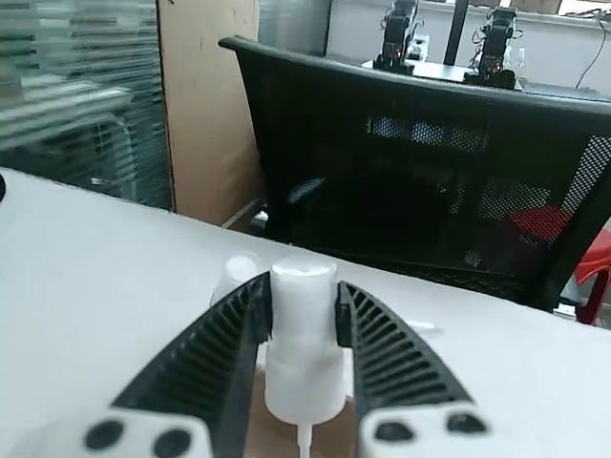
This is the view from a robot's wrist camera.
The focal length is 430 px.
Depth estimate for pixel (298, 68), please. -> 49 cm
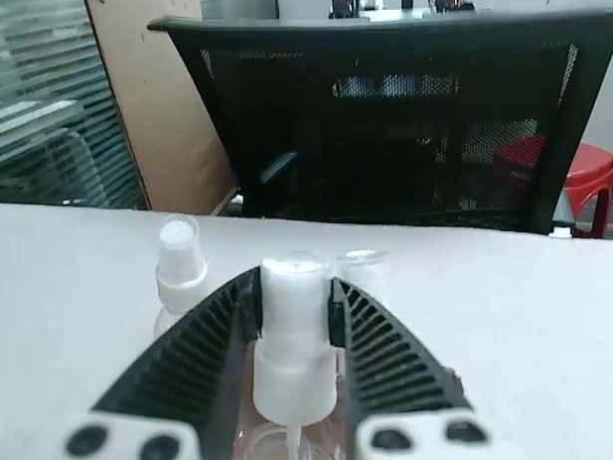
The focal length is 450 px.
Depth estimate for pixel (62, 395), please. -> 34 cm
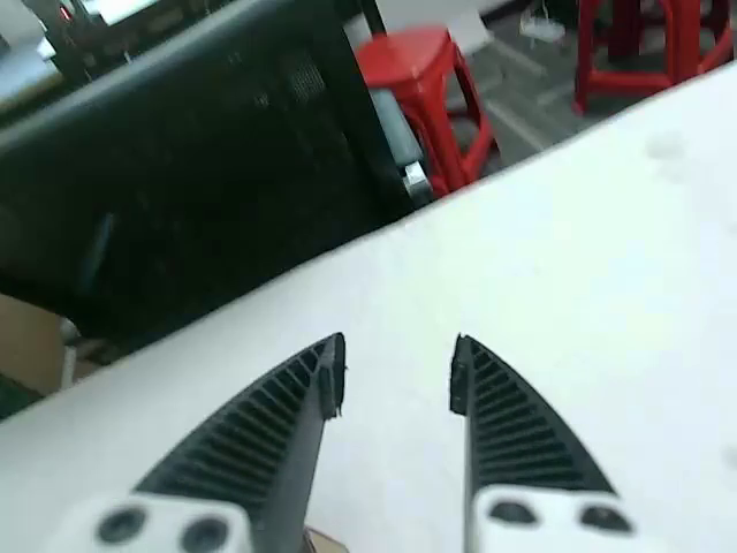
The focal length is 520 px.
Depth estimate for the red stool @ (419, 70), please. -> 108 cm
